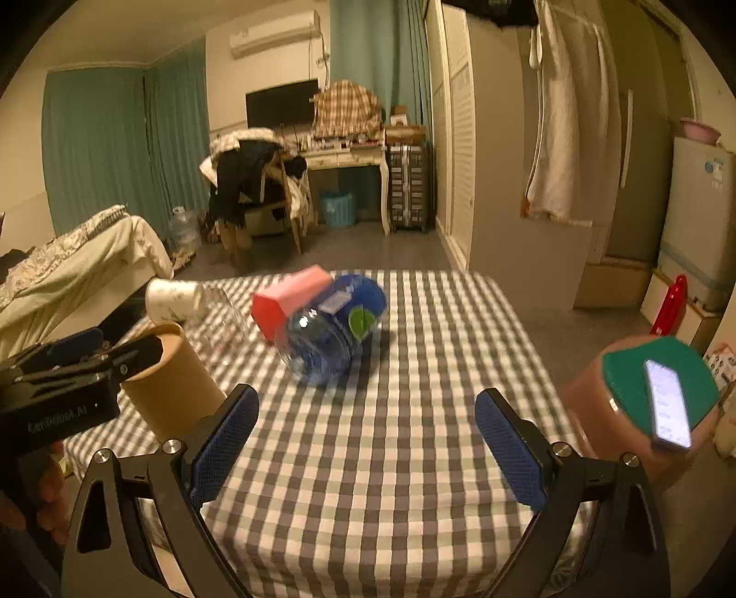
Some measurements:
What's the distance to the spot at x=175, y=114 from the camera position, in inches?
About 81.4 in.
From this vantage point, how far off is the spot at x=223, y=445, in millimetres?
About 73 mm.
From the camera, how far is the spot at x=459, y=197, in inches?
About 56.7 in.
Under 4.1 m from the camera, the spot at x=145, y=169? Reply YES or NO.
YES.
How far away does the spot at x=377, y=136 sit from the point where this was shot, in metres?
About 1.985 m.
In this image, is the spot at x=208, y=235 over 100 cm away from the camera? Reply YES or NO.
YES.
